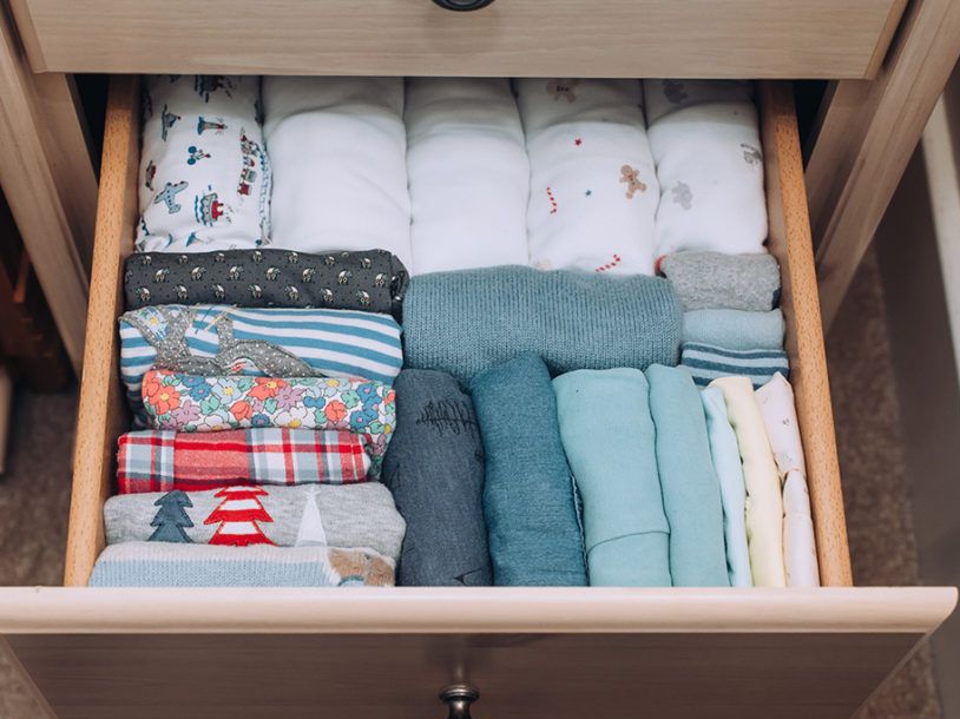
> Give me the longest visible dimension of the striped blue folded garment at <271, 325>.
178 mm
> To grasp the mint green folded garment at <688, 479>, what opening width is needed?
34 mm
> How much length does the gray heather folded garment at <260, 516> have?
183 mm
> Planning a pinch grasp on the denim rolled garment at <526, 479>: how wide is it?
52 mm
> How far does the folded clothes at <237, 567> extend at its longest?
176 mm
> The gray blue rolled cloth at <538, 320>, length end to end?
178 mm
